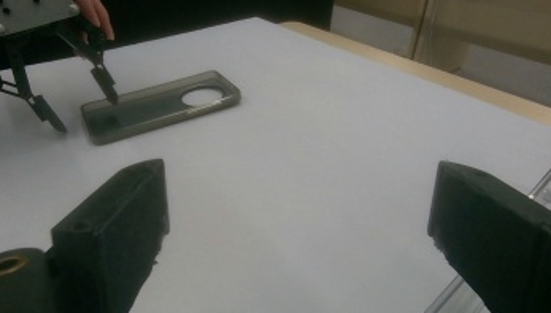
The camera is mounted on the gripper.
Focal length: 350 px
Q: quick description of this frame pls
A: A wrist camera view between two dark gripper jaws shows a grey phone case on a white table, with another robot gripper and part of a person's hand at the upper left.
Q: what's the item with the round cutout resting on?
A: It's resting on the white tabletop.
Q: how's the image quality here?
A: Dim and slightly soft.
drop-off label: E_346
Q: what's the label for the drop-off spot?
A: The drop-off label is E_346.
Q: What's the z-distance of the case at column 157, row 105 from the camera? Measure in centimetres. Round it. Leave out the unit.
A: 39
